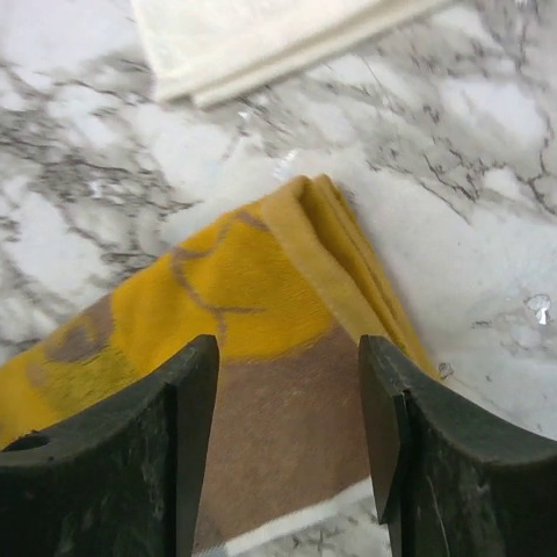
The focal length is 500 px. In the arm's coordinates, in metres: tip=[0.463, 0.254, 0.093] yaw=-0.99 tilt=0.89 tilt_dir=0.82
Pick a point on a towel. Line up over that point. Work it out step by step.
Towel: pixel (221, 45)
Spot straight below the gripper: (329, 326)
Error right in the picture ≈ -0.049 m
Error up in the picture ≈ 0.118 m
Picture right, in the arm's axes = (cos(yaw), sin(yaw)) = (cos(-0.99), sin(-0.99)) = (0.549, -0.836)
Picture up, in the arm's axes = (-sin(yaw), cos(yaw)) = (0.836, 0.549)
Move = error right × picture right + error up × picture up = -0.049 × (0.549, -0.836) + 0.118 × (0.836, 0.549) = (0.072, 0.106) m
Goal = tip + move = (0.463, 0.254) + (0.072, 0.106) = (0.535, 0.360) m
Length of the move = √(0.072² + 0.106²) = 0.128 m
Lined up before the move (within 0.02 m)? 0.128 ≥ 0.02, so no
